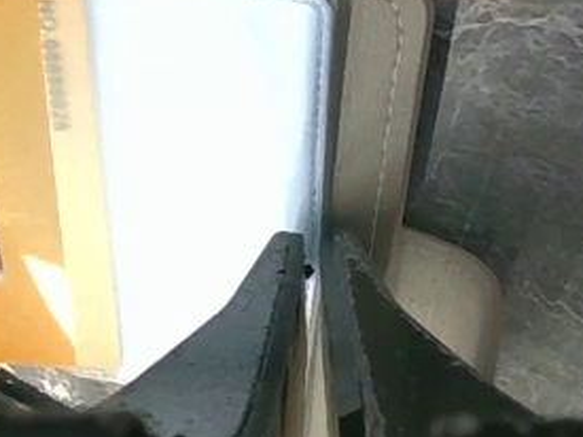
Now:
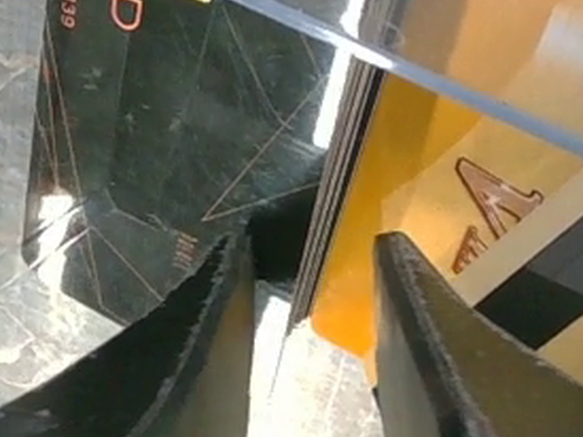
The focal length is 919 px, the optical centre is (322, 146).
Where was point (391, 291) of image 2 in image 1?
on the gripper
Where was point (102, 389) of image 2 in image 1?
on the gripper
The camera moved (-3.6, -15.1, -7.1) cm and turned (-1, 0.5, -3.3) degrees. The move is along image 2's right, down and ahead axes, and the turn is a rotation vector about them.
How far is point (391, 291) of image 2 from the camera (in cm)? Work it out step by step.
Match in image 1: it moves with the camera, so can't triangulate
Estimated depth ≈ 11.5 cm
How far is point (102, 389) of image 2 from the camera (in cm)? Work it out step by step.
Match in image 1: it moves with the camera, so can't triangulate
Estimated depth ≈ 8.4 cm
